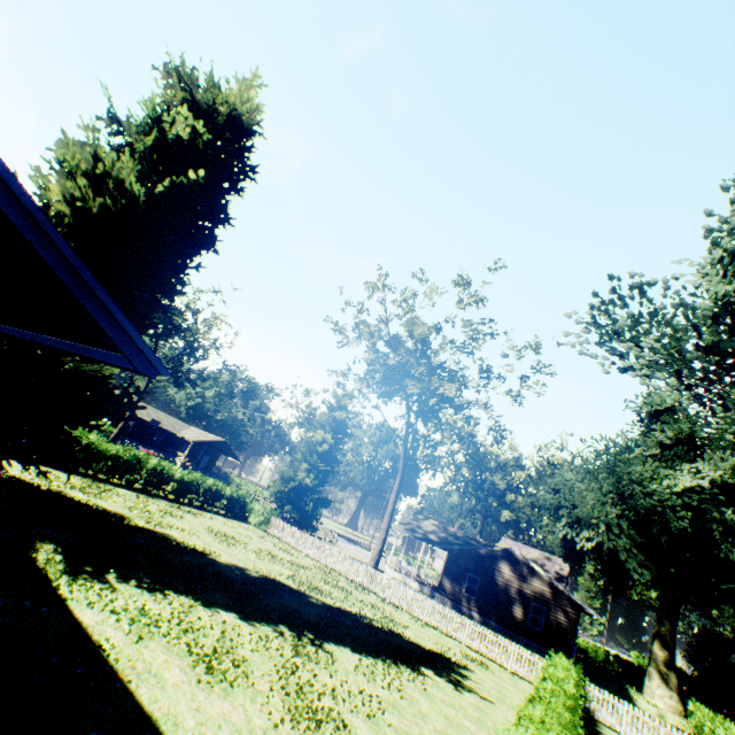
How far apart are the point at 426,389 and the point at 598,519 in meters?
19.6

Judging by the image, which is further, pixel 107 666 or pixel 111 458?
pixel 111 458

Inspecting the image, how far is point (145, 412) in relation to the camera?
57375 mm

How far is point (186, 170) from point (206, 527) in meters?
19.2

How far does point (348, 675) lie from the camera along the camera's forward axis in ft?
34.4

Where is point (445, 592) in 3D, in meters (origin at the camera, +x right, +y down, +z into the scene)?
(6.51, 18.84, 30.84)

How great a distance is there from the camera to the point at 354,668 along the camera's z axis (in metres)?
11.0

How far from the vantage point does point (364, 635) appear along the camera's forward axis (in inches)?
583

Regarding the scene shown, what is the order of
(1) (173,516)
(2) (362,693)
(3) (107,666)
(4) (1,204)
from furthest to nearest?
(1) (173,516) > (2) (362,693) > (3) (107,666) > (4) (1,204)

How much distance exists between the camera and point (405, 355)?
94.0 ft

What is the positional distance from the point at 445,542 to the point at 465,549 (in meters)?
2.28

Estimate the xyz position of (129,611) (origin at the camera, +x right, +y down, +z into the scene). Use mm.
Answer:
(-5573, 5707, 8594)

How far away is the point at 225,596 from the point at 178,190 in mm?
16086

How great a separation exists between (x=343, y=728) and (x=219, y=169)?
19561 millimetres

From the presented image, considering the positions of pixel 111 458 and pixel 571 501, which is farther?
pixel 571 501

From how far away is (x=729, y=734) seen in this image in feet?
52.6

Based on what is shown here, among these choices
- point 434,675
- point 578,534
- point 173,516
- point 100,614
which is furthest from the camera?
point 578,534

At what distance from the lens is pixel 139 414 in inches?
2176

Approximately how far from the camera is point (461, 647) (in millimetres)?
20438

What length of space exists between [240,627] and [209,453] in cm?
6177

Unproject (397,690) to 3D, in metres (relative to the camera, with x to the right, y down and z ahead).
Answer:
(0.91, 9.61, 10.93)

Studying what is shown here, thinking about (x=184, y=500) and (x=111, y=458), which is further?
(x=184, y=500)

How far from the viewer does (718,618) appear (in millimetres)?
76438
